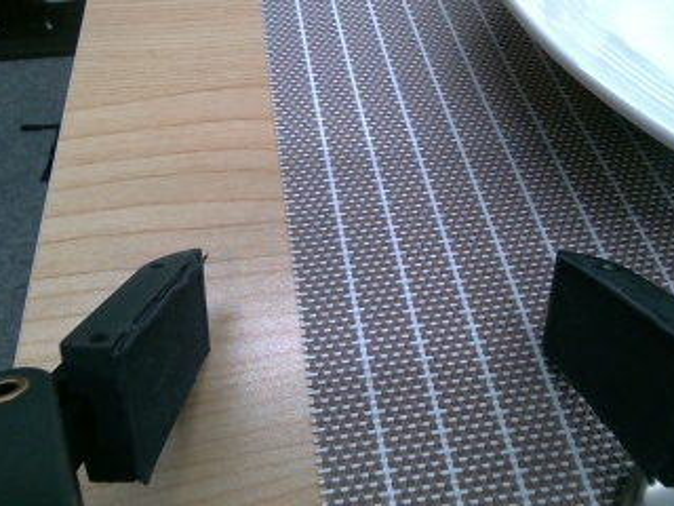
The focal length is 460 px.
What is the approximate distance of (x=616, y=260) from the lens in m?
0.12

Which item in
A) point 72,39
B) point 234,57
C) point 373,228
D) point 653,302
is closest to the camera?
point 653,302

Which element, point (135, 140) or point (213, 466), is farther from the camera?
point (135, 140)

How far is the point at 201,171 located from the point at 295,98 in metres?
0.04

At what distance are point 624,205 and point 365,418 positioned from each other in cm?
8.9

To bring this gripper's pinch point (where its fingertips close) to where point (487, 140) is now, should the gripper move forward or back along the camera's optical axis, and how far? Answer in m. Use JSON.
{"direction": "forward", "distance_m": 0.019}

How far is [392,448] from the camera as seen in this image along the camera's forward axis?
0.09 m

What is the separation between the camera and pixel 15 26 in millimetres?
1163

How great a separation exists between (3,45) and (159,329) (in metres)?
1.44

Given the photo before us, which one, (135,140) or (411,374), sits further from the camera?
(135,140)

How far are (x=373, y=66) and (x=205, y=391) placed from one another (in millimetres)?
110

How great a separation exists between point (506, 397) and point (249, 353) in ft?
0.18

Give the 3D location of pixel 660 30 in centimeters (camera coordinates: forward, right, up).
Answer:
(14.2, 10.1, 7.0)

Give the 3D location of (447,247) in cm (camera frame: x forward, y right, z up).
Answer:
(11.5, 2.8, 0.1)

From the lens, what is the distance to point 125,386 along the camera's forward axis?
6.2 centimetres

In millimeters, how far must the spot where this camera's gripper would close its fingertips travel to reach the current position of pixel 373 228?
14

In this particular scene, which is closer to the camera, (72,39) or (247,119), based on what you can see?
(247,119)

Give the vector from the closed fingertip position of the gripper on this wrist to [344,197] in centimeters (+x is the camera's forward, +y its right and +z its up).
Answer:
(0.9, -0.8, 2.2)

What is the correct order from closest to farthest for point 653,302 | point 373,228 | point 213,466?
point 653,302 → point 213,466 → point 373,228

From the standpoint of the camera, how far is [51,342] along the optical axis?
10.2cm

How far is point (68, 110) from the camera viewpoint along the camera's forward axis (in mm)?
137

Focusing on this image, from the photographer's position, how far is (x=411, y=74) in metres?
0.14

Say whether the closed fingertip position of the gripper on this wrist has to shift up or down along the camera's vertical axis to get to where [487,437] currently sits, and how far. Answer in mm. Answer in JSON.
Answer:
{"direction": "down", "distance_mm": 30}

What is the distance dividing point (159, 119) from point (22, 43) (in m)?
1.34

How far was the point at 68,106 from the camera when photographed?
0.14 metres

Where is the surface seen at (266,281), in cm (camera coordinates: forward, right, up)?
(11.0, -1.7, -0.7)

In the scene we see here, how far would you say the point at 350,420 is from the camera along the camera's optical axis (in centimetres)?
9.5
